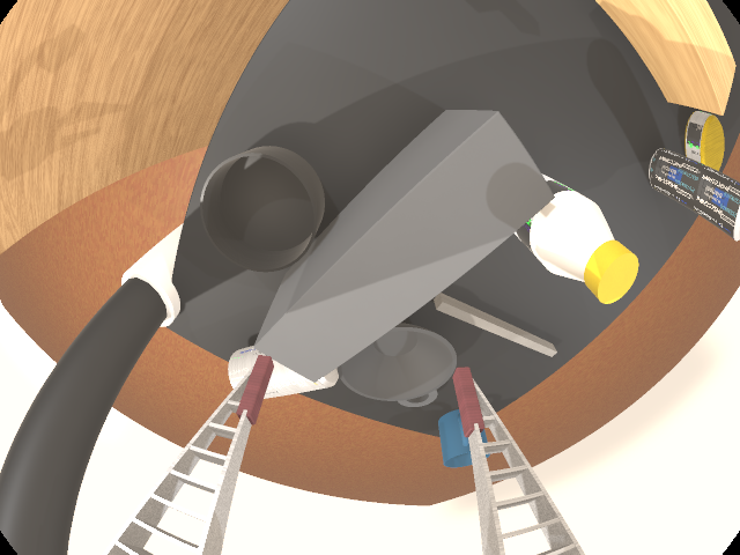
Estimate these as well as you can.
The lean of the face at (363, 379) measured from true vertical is 37 degrees.
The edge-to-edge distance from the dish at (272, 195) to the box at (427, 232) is 0.4 cm.
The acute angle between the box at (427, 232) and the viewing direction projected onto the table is 43 degrees.
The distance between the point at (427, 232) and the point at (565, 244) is 7.6 cm.
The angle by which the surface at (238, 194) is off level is 0 degrees.
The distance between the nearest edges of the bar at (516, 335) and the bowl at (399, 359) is 2.2 cm.
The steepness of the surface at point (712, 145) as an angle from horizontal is 0 degrees.
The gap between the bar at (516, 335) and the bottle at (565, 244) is 9.6 cm.
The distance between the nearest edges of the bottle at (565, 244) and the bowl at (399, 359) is 11.3 cm.
